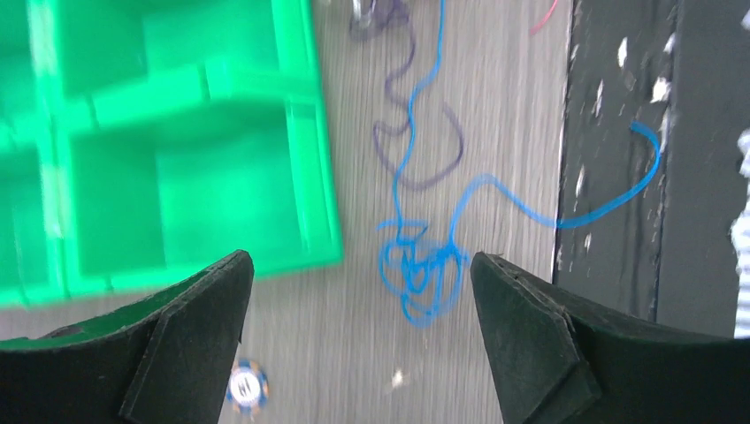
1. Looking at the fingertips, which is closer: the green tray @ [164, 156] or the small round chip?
the small round chip
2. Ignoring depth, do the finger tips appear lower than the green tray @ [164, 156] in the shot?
yes
